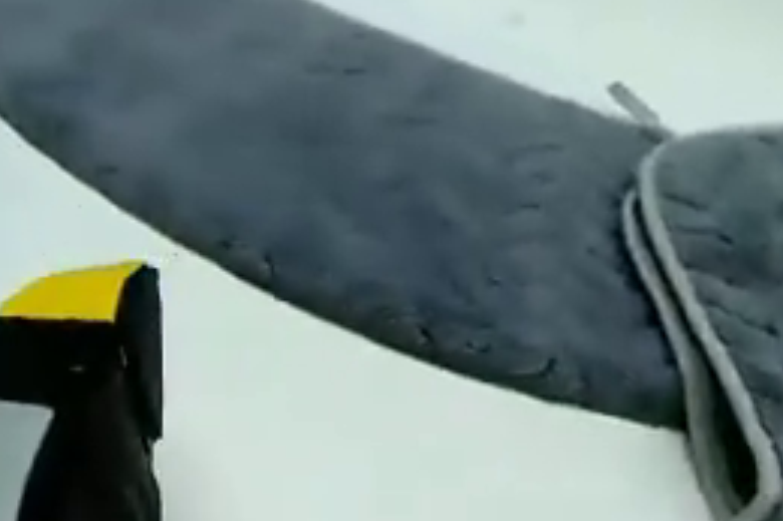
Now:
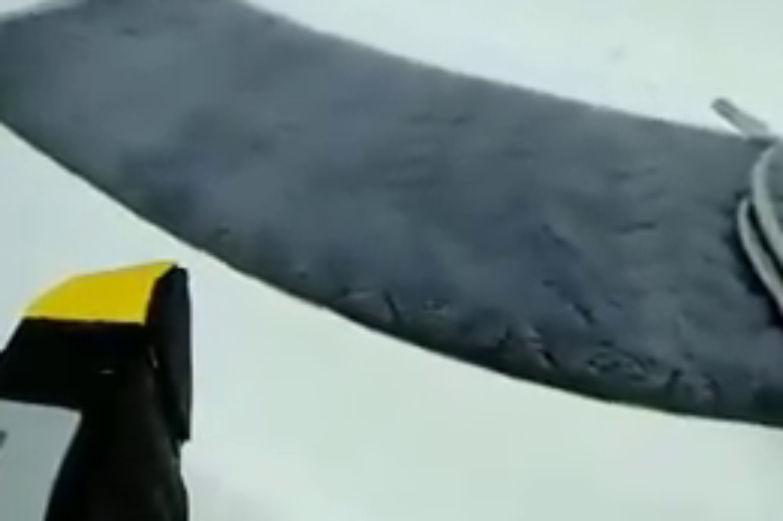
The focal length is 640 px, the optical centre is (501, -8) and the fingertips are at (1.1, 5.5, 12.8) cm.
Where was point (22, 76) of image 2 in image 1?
out of view
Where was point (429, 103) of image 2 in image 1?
[327, 52]
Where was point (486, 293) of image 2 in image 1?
[369, 263]
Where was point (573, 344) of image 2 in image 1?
[452, 323]
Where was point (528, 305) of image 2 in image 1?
[410, 279]
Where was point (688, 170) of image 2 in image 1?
[579, 155]
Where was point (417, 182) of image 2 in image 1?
[308, 137]
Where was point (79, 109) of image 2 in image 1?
out of view
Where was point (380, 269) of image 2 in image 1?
[264, 227]
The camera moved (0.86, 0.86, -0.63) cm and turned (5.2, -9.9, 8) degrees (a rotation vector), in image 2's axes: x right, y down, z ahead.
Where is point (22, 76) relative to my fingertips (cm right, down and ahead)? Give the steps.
In image 1: out of view, so can't triangulate
Depth ≈ 24.0 cm
Right of the camera ≈ -22.9 cm
Down from the camera ≈ 4.0 cm
Offset = (right, down, depth) - fingertips = (-22.9, 4.0, 24.0) - (1.1, 5.5, 12.8) = (-24.0, -1.5, 11.2) cm
If I closed now, would that point be between the fingertips? no
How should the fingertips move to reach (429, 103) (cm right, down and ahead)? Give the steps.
In image 1: (327, 52)
Lens distortion: too large to triangulate
Depth ≈ 29.6 cm
Right of the camera = (x - centre x) × depth / focal length = (429 - 501) × 29.6 / 640 = -3.3 cm
Down from the camera = (y - centre y) × depth / focal length = (103 - (-8)) × 29.6 / 640 = 5.1 cm
Offset = (right, down, depth) - fingertips = (-3.3, 5.1, 29.6) - (1.1, 5.5, 12.8) = (-4.4, -0.4, 16.8) cm
If I closed now, would that point be between the fingertips? no
